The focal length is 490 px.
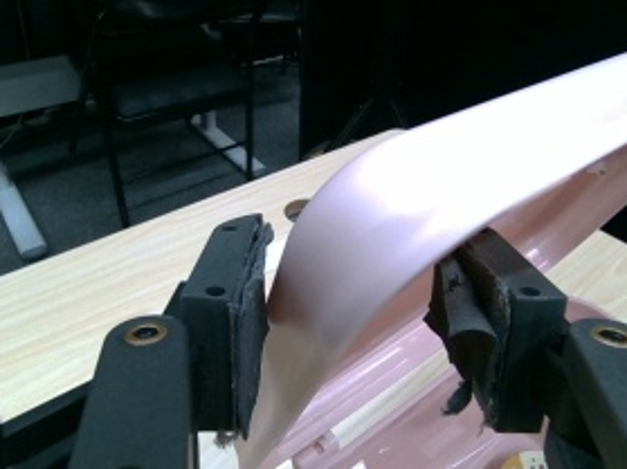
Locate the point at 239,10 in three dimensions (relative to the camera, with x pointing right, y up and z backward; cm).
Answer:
(-18.5, 56.0, -120.8)

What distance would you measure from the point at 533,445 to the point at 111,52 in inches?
45.90

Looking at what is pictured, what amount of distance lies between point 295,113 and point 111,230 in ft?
3.44

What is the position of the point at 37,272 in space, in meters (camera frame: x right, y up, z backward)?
(-0.253, -0.035, -0.443)

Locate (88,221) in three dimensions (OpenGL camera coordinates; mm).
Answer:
(-699, 42, -1508)

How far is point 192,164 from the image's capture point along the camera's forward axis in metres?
1.79

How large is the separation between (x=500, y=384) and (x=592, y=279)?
1.541 ft

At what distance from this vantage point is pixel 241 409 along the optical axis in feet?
0.26

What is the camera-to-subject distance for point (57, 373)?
36.4 cm

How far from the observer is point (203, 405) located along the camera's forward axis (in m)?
0.08

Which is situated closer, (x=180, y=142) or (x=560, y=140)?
(x=560, y=140)

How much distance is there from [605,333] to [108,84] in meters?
1.31

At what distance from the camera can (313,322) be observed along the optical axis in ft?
0.29

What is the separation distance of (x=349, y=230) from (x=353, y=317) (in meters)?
0.01

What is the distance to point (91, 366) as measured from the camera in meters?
0.37

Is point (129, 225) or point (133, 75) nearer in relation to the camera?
point (133, 75)

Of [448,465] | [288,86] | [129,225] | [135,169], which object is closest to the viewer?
[448,465]

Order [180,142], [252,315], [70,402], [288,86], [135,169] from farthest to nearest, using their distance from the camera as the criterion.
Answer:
[288,86] > [180,142] > [135,169] > [252,315] > [70,402]

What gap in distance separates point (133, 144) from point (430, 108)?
1.14 meters

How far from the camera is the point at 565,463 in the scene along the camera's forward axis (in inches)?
2.59

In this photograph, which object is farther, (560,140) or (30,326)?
(30,326)

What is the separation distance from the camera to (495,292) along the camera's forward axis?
0.08 m

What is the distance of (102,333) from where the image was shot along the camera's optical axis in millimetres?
396
